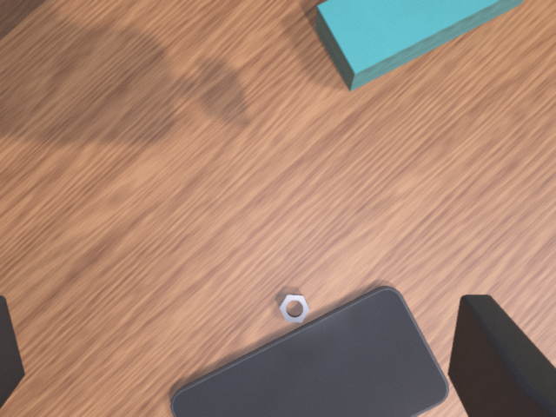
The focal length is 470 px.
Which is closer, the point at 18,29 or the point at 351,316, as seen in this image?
the point at 351,316

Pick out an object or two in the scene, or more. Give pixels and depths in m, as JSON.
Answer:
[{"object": "phone", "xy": [328, 369], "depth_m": 0.277}, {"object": "nut", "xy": [292, 317], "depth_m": 0.282}, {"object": "block", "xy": [394, 30], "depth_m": 0.276}]

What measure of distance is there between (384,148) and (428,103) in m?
0.041

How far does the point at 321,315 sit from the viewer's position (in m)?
0.287

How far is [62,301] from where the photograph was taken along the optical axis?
30.0cm

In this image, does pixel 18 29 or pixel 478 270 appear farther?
pixel 18 29

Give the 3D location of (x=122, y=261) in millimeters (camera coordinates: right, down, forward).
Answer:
(-101, 34, 300)

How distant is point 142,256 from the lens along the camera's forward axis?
30.0 centimetres

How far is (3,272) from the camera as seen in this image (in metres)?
0.304

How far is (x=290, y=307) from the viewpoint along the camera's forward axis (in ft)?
0.955

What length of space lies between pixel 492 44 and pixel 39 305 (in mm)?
338

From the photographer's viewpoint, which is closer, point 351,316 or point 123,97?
point 351,316

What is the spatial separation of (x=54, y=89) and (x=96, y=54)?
0.122ft

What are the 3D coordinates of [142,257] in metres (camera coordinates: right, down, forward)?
(-0.087, 0.032, 0.300)

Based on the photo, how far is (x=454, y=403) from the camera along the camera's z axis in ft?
0.916

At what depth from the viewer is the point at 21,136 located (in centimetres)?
31.4

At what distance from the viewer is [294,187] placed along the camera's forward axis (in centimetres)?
29.9

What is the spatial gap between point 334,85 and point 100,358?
230 mm
